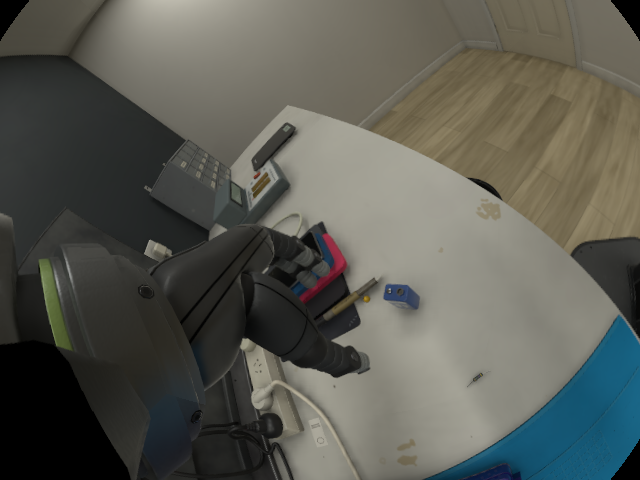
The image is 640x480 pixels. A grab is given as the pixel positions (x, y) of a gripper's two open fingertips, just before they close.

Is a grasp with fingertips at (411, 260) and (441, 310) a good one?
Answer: No

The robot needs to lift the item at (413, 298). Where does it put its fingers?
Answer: [[400, 316], [407, 281]]

